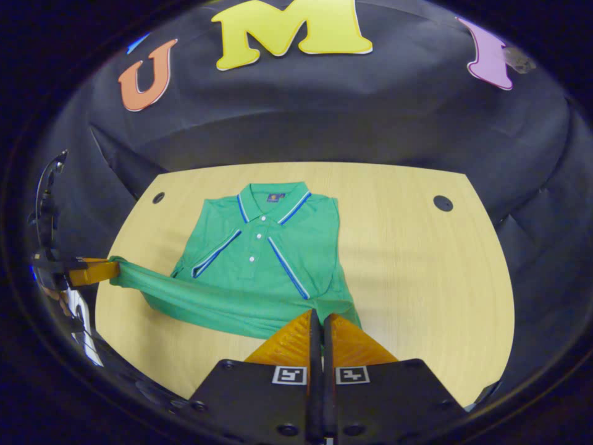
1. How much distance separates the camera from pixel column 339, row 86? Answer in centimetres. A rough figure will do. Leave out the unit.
32
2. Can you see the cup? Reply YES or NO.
NO
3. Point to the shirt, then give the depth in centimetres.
column 259, row 259, 36 centimeters
